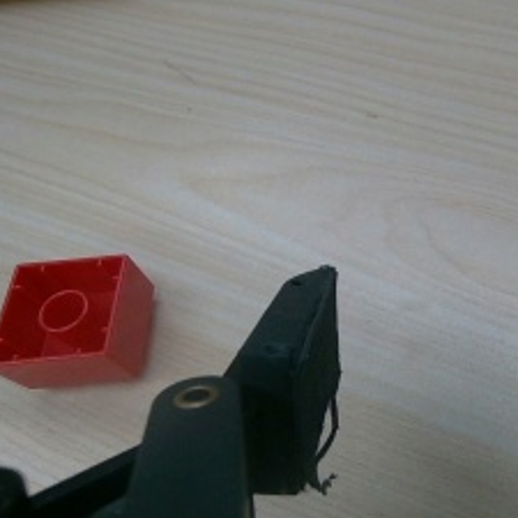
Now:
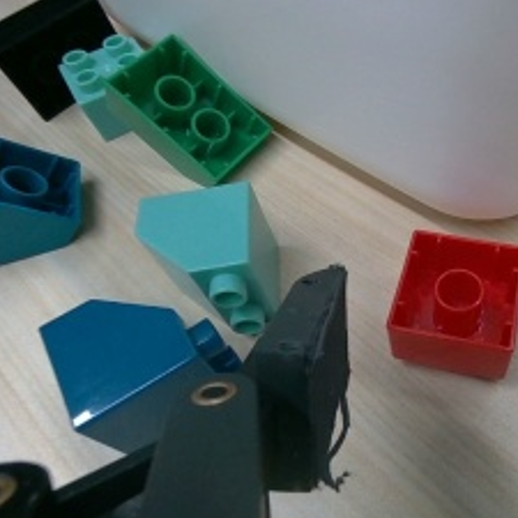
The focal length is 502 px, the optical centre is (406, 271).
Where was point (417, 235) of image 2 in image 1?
[20, 270]
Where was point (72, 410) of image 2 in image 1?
out of view
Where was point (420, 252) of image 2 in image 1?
[23, 285]
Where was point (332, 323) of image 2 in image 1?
on the gripper
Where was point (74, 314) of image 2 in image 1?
out of view
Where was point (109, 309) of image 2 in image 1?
out of view
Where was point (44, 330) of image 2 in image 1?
out of view
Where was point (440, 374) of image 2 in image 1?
[86, 389]
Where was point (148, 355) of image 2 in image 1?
out of view
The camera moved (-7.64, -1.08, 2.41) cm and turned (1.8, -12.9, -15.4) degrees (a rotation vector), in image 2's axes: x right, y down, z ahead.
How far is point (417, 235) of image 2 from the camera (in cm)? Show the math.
In image 1: (20, 270)
Lens distortion: small
Without the rotation = (20, 270) rotated by (-1.8, 12.9, 15.4) degrees = (185, 209)
Parallax in x = 185 - 417 = -232 px
Pixels from centre = 185 - 406 = -221 px
Depth = (focal length * move right - pixels from centre * move ahead) / parallax = (502 * (-7.64) - (-221) * 2.41) / (-232) = (-3835.28 - (-532.61)) / (-232) = -3302.67 / (-232) = 14.2 cm
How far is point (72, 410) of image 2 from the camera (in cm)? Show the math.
In image 1: out of view, so can't triangulate
Depth ≈ 10.7 cm
